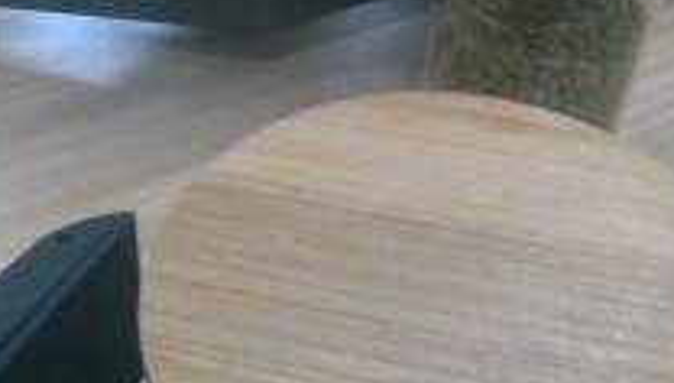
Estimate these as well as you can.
Tell me the distance between the surface at (x=672, y=86) and the surface at (x=419, y=313). Measure in cm.
Answer:
~22.4cm
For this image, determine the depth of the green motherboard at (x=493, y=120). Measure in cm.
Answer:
not visible
I'm wondering how far the surface at (x=523, y=290) is from the round wooden lid at (x=468, y=342). Measure in cm.
Answer:
~1.0cm
I'd like to know the distance between the surface at (x=468, y=345) and the surface at (x=464, y=108). Measure in cm.
Answer:
~3.0cm
